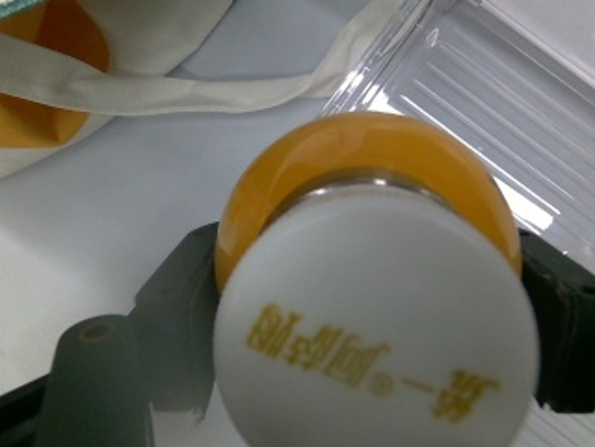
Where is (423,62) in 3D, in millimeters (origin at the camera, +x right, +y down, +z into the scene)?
(63, -80, 198)

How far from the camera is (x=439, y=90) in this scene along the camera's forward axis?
198mm

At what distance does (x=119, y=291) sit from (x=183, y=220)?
0.180 ft

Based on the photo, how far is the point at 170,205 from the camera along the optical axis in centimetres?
22.2

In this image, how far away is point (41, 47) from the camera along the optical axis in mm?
181

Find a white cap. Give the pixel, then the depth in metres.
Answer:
(382, 326), 0.060 metres

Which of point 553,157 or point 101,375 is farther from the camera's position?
point 553,157

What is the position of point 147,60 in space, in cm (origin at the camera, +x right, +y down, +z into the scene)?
(-7.5, -8.2, 20.7)

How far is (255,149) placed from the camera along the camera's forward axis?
213mm

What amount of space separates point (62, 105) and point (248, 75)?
0.288 ft

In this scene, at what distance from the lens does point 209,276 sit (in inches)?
3.42

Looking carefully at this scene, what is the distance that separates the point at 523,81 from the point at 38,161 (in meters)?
0.261

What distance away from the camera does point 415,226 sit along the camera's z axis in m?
0.060

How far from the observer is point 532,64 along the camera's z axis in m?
0.191

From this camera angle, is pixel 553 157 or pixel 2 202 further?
pixel 2 202

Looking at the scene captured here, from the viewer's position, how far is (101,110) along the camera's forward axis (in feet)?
0.639

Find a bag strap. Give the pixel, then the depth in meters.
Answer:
[112,88], 0.196 meters

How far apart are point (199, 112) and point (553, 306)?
0.620ft

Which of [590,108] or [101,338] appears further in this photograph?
[590,108]
